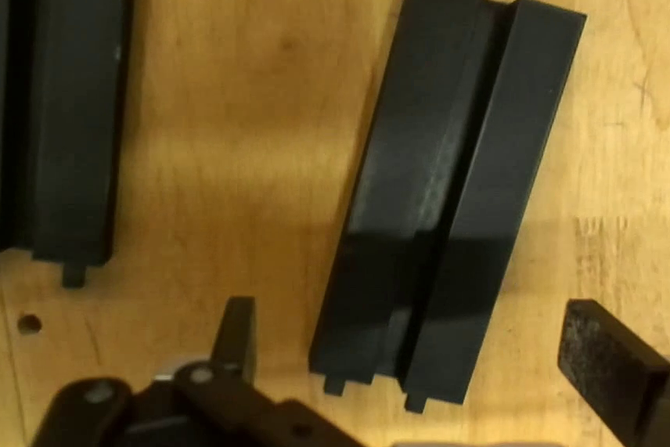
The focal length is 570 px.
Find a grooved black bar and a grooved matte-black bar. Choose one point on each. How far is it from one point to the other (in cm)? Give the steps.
Grooved black bar: pixel (545, 32), depth ≈ 20.4 cm
Grooved matte-black bar: pixel (482, 52), depth ≈ 21.2 cm
Offset in the image plane ≈ 2.1 cm
Depth offset = 21.2 - 20.4 = 0.8 cm
Straight-line distance = sqrt(offset in the image plane^2 + depth offset^2) = sqrt(2.1^2 + 0.8^2) = 2.2 cm
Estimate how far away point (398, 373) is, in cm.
23.5
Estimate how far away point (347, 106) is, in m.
0.222
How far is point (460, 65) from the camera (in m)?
0.208
